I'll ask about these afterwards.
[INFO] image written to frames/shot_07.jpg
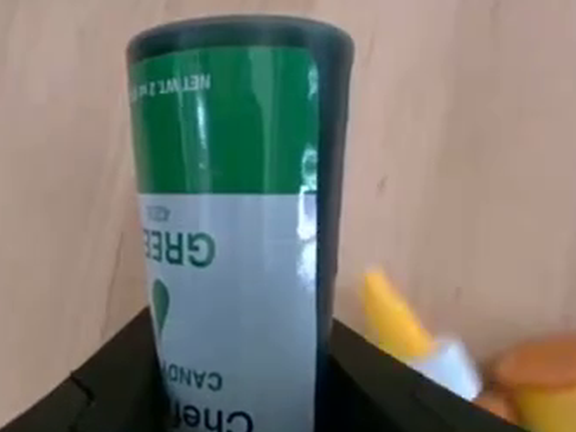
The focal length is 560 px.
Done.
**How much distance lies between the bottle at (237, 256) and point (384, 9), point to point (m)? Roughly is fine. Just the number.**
0.15

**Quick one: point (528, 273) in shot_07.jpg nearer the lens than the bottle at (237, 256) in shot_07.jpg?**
no

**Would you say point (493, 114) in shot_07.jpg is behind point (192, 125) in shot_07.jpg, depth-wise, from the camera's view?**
yes

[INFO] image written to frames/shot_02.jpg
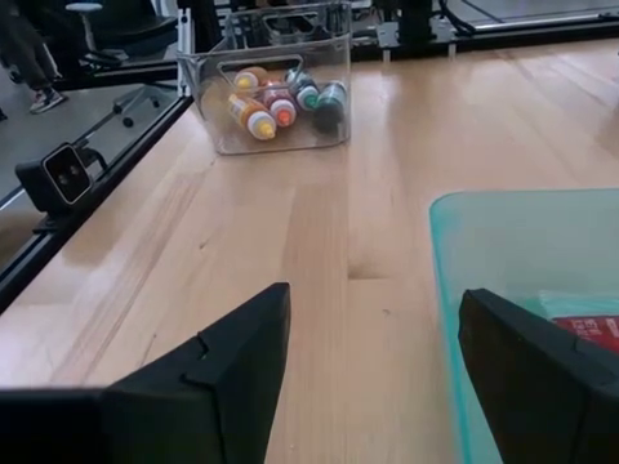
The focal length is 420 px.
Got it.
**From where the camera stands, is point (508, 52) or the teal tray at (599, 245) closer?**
teal tray at (599, 245)

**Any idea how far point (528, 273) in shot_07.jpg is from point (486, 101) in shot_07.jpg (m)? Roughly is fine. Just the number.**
0.06

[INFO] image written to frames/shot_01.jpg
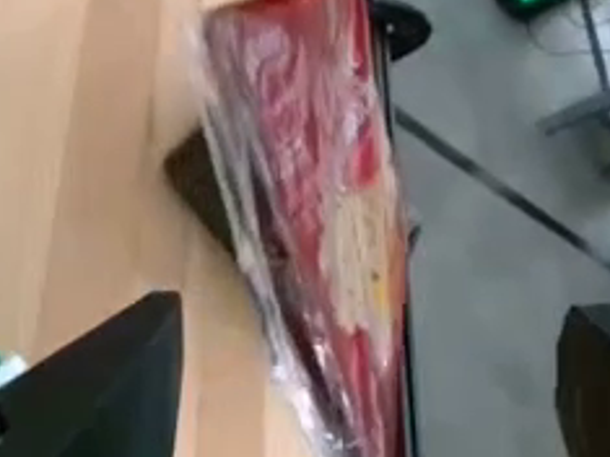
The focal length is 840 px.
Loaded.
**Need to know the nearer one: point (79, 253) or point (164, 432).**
point (164, 432)

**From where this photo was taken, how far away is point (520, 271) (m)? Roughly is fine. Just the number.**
2.78

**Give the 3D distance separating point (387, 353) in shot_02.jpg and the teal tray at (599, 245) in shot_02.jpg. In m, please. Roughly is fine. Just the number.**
0.13

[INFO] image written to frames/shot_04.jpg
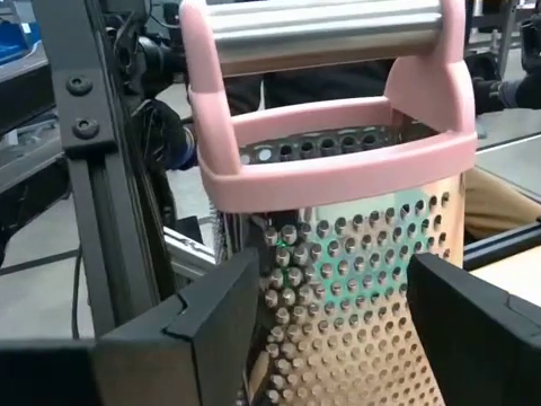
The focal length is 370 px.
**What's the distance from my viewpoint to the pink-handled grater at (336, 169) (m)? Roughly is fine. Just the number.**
0.13

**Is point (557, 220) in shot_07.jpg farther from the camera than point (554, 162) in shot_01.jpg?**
no

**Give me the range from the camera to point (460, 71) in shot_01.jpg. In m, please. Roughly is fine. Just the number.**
2.93

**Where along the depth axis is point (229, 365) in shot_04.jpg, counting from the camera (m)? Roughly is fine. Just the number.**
0.08

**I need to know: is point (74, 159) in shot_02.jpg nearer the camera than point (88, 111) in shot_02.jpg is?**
yes

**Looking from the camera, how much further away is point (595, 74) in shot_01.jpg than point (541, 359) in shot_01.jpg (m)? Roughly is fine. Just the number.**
1.01

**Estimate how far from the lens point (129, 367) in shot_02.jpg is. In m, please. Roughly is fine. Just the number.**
0.24

